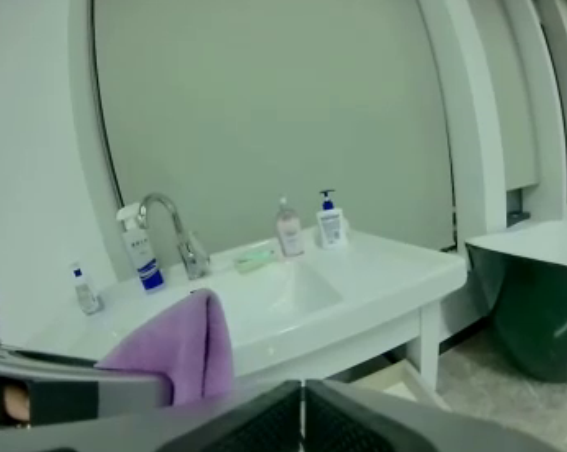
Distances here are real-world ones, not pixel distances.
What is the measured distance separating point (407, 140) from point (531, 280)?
2.693 ft

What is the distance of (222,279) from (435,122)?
1.270m

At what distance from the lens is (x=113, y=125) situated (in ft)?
2.662

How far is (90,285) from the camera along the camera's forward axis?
0.626m

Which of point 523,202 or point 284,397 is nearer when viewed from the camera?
point 284,397

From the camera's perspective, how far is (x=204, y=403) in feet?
0.239

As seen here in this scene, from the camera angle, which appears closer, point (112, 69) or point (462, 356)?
point (112, 69)

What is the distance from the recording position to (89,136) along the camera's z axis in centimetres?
71.5

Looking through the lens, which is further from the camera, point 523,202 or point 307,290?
point 523,202

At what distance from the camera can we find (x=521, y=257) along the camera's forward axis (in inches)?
20.66

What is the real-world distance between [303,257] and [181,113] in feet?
2.271

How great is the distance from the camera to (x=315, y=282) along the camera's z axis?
554mm

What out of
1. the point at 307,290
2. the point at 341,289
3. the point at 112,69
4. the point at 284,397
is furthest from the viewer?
the point at 112,69

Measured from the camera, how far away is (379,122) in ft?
3.448

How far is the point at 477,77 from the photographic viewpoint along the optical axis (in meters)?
0.950

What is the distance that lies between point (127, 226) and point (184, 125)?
1.497 feet

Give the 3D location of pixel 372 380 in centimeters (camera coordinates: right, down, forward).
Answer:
(17.9, 31.4, 42.4)

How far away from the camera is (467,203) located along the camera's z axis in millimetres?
1132

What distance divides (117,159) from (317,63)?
2.852ft

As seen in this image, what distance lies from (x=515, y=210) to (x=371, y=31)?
173.2 centimetres

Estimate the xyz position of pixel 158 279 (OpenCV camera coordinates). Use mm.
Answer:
(-354, 143, 650)

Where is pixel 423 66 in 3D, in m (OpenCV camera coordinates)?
(0.704, -0.855, 1.073)

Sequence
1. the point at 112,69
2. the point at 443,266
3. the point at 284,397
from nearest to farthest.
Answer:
the point at 284,397, the point at 443,266, the point at 112,69
